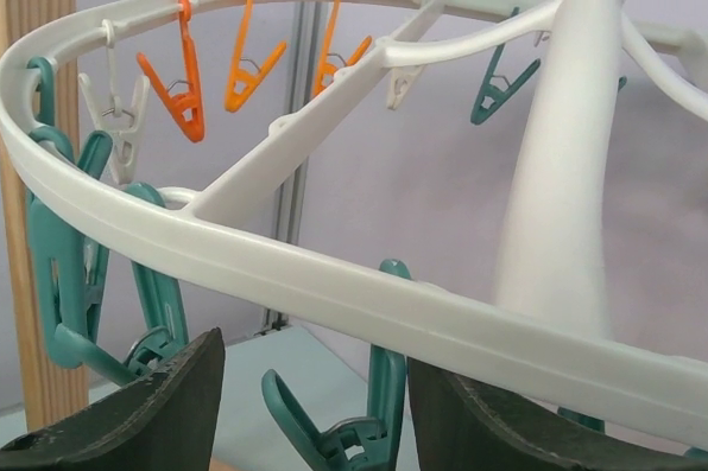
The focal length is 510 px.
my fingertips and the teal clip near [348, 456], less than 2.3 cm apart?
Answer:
No.
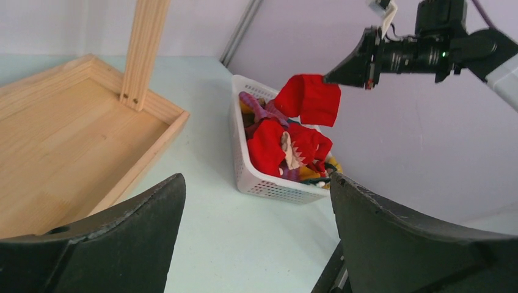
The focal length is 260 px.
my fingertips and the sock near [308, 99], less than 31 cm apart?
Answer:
No.
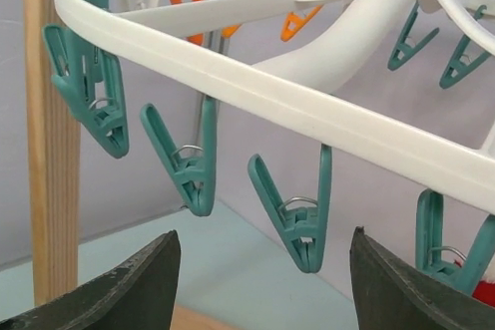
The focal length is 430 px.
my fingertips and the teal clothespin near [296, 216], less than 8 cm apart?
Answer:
Yes.
